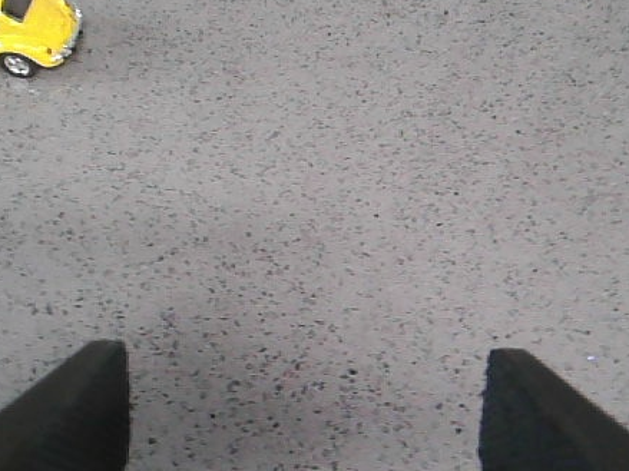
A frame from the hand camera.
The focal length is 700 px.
Range to pixel [367, 284]? Round it. Answer in a sentence. Its depth is about 0.30 metres.
What's the distance from my viewpoint to pixel [65, 76]? Round it. Tell me briefly. Close to 0.34 metres.
Guess how far pixel [331, 23] is from the lens. Round it. Tell me briefly. 0.38 metres or so.
What depth does the camera see pixel [366, 181] at? Round it. Tell me briefly. Depth: 0.33 metres.
Depth of pixel [457, 68] from the viewer? Round it. Answer in a sentence. The camera is 0.37 metres from pixel [457, 68].
What's the distance to pixel [287, 139] from the camera position? Round it. Tell me briefly. Close to 0.34 metres.
